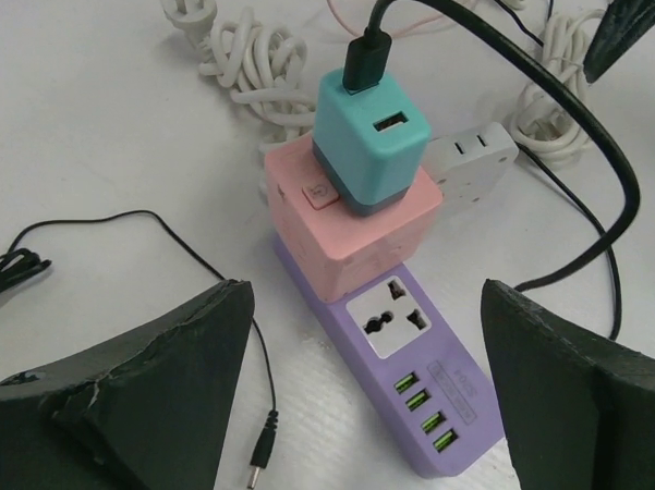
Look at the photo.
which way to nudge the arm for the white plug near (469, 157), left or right Right.
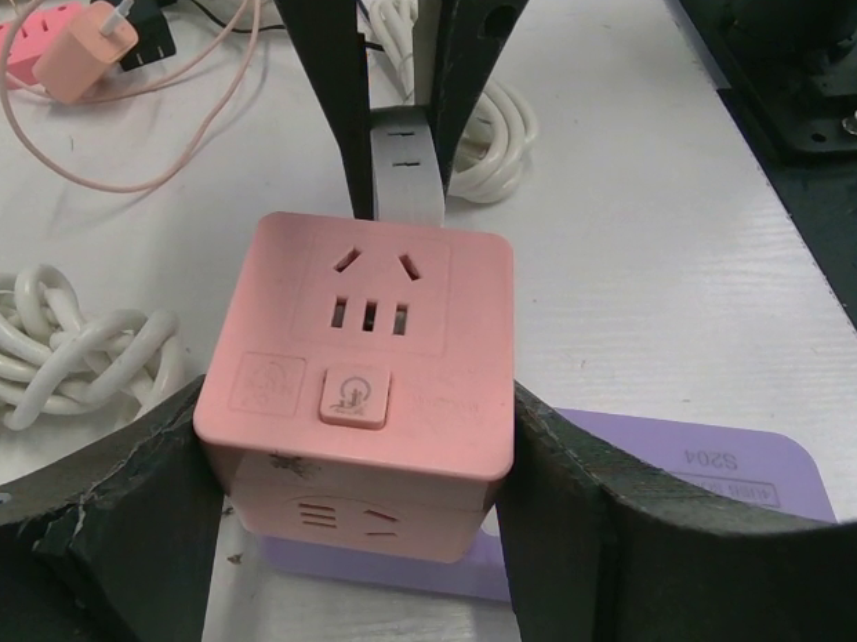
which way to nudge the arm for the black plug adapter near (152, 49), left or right Left.
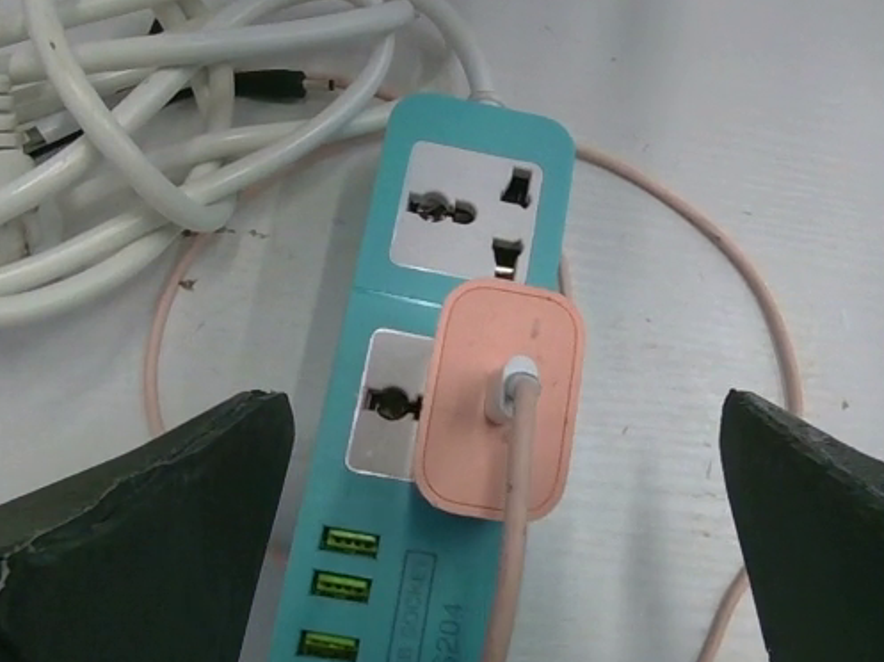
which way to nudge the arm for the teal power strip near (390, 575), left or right Left.
